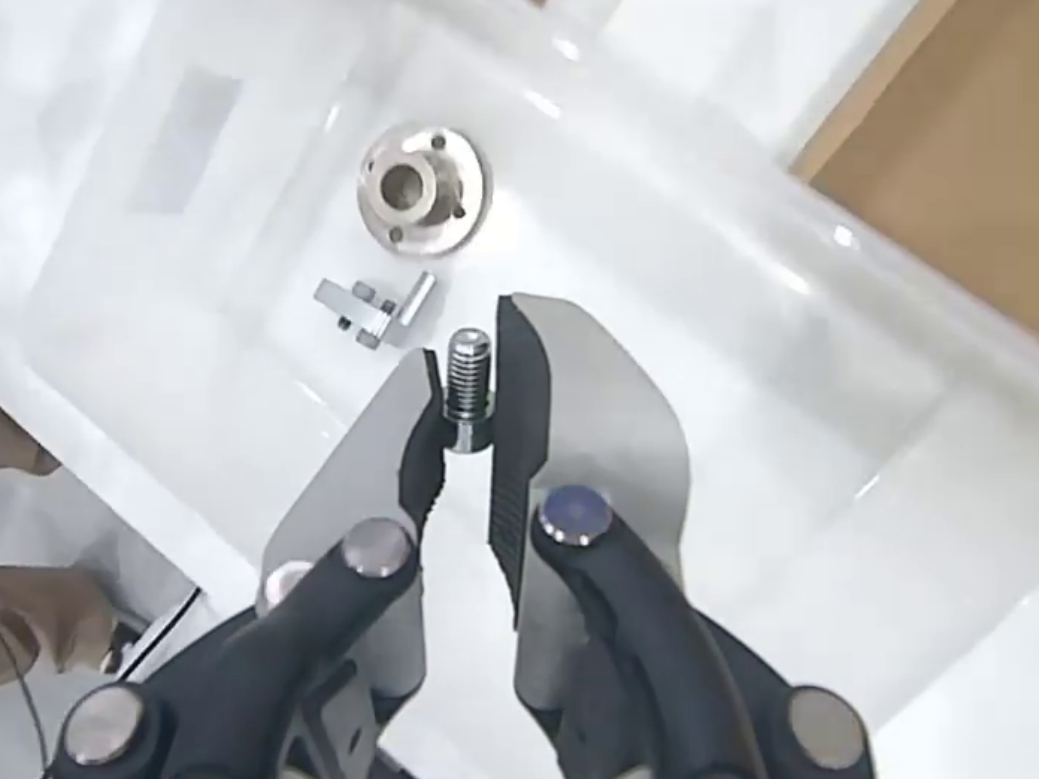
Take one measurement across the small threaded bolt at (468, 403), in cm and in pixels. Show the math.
Actual span ≈ 2.1 cm
Edges: (468, 327), (468, 454)
Span in the image = 454 − 327 = 127 px
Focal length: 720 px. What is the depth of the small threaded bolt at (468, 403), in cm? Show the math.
Distance from the camera = focal length × actual span ÷ span in the image = 720 × 2.1 ÷ 127 = 11.9 cm
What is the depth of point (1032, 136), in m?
0.231
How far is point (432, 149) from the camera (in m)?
0.292
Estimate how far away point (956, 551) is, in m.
0.263
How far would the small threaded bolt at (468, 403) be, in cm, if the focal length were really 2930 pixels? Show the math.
Distance from the camera = focal length × actual span ÷ span in the image = 2930 × 2.1 ÷ 127 = 48.4 cm
